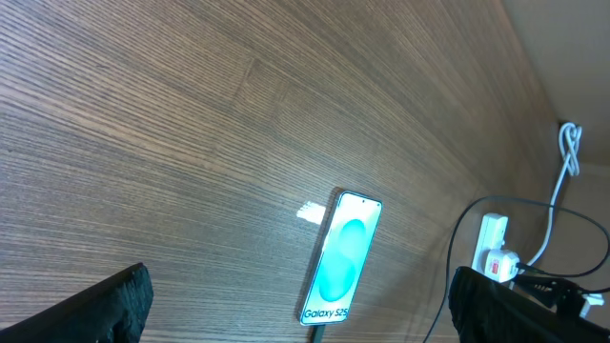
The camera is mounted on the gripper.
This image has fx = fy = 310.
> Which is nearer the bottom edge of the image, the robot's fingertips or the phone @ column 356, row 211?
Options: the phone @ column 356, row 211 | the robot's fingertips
the robot's fingertips
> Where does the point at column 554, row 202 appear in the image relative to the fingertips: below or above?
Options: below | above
above
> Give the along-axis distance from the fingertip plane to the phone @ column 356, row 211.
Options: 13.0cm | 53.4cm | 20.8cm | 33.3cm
20.8cm
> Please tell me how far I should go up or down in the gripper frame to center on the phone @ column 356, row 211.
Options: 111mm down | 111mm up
111mm down
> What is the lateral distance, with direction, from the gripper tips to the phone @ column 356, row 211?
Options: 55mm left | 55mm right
55mm right
